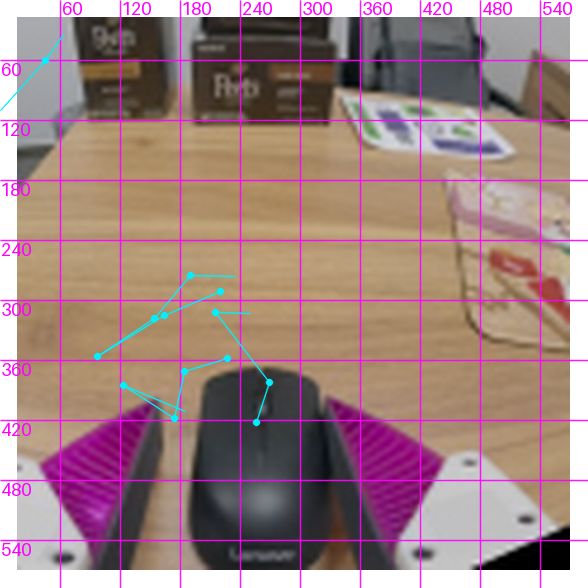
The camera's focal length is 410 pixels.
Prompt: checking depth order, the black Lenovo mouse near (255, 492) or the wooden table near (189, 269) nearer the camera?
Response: black Lenovo mouse

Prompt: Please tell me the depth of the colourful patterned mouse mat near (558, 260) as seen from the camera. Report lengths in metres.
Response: 0.306

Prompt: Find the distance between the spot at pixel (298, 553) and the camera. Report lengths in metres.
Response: 0.123

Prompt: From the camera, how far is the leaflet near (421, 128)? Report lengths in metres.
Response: 0.447

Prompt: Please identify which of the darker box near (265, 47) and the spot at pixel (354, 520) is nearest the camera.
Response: spot at pixel (354, 520)

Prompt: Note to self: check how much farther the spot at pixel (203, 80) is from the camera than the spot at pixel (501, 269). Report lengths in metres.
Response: 0.076

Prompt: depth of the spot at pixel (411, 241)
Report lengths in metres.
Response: 0.307

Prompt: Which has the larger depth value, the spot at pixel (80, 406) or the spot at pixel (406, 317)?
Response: spot at pixel (406, 317)

